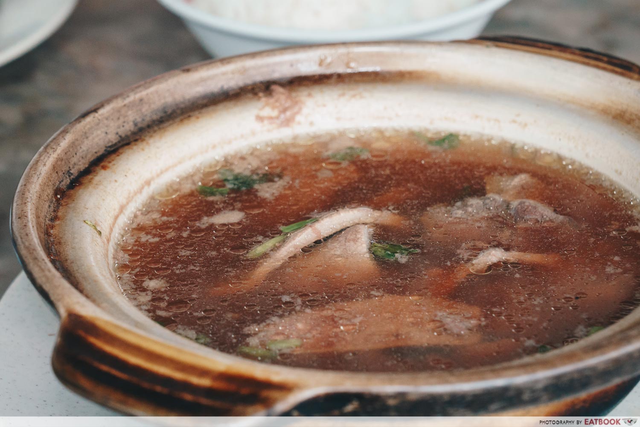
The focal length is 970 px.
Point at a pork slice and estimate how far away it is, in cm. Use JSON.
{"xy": [373, 326], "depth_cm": 25.7}
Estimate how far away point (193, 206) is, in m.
0.313
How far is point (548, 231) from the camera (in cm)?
29.0
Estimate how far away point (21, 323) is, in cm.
29.6
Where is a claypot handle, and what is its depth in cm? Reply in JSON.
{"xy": [155, 374], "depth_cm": 21.4}
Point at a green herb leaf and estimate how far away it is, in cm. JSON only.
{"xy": [242, 179], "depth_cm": 32.6}
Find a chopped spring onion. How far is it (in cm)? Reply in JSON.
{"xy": [277, 238], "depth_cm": 29.2}
